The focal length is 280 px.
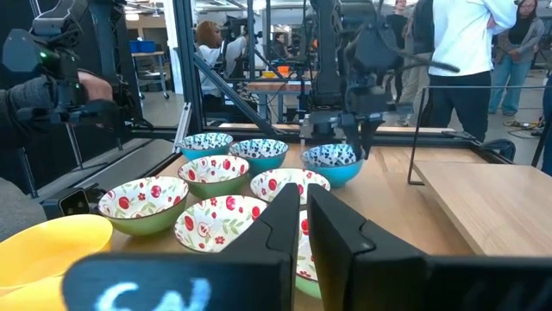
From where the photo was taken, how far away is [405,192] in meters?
0.519

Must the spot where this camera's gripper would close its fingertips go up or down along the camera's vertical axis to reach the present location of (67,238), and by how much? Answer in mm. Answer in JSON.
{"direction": "down", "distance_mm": 86}

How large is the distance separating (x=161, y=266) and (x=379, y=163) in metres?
0.652

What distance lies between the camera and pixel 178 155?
694mm

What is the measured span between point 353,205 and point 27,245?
45.2 centimetres

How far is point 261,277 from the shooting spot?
0.034 metres

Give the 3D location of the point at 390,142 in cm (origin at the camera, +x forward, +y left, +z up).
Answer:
(75.2, -30.7, 3.3)

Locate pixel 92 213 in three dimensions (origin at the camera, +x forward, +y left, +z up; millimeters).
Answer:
(427, 280, -89)

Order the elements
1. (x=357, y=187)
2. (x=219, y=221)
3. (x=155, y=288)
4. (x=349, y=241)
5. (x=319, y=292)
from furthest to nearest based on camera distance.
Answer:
(x=357, y=187) → (x=219, y=221) → (x=319, y=292) → (x=349, y=241) → (x=155, y=288)

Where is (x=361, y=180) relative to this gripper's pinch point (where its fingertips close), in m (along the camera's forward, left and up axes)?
(0.454, -0.162, -0.033)

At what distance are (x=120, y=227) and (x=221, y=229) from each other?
0.129 meters

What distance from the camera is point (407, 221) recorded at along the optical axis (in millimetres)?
440

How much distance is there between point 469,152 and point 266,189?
23.28 inches

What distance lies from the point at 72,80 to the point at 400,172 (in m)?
0.629

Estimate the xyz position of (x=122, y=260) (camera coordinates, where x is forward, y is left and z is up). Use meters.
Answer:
(0.034, 0.019, -0.013)

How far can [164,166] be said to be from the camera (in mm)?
630

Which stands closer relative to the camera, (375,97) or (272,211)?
(272,211)

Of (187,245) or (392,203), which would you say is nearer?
(187,245)

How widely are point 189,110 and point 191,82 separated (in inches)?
2.95

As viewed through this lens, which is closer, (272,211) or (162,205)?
(272,211)

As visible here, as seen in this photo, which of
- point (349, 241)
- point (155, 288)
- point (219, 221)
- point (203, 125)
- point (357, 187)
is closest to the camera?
point (155, 288)

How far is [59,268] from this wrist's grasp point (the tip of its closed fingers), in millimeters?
363

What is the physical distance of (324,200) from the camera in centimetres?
9.0

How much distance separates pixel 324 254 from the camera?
0.276 feet

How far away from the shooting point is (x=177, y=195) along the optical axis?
1.421 ft

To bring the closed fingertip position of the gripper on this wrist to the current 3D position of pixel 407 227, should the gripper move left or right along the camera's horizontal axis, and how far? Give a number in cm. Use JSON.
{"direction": "right", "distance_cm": 19.0}

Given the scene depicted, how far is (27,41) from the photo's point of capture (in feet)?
1.344
